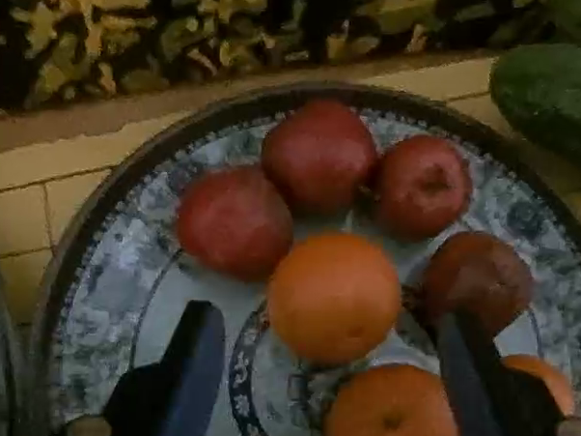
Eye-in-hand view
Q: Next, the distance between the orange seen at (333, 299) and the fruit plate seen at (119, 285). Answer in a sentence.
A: The distance is about 62 millimetres.
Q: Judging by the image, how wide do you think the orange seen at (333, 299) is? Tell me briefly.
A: Just about 34 millimetres.
